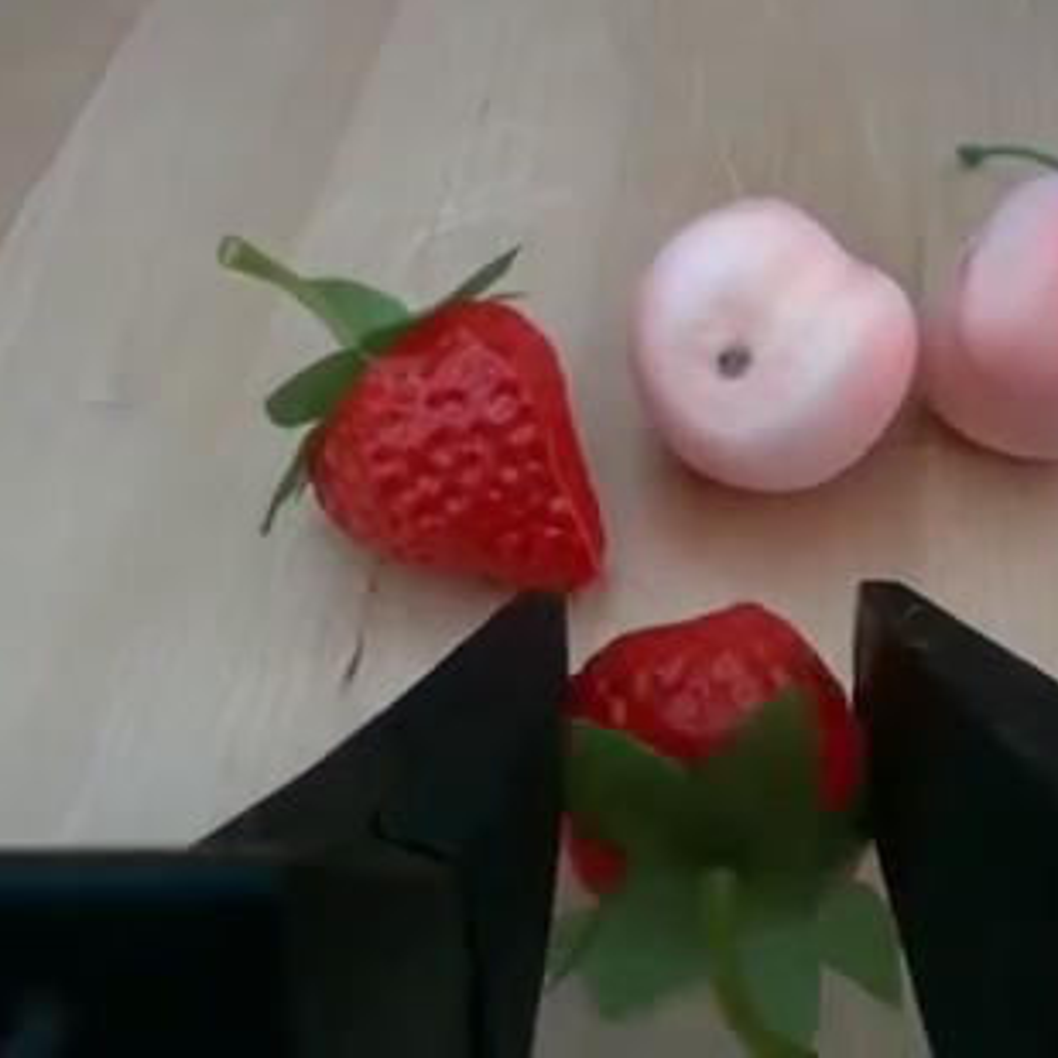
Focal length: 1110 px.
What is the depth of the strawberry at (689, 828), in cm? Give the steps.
Real size ≈ 2.5 cm
Opposite edges: (570, 828), (861, 828)
Apparent size = 861 − 570 = 291 px
Distance = focal length × real size ÷ apparent size = 1110 × 2.5 ÷ 291 = 9.5 cm
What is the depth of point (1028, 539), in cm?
13.5
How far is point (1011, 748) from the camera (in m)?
0.071
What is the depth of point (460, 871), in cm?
6.5
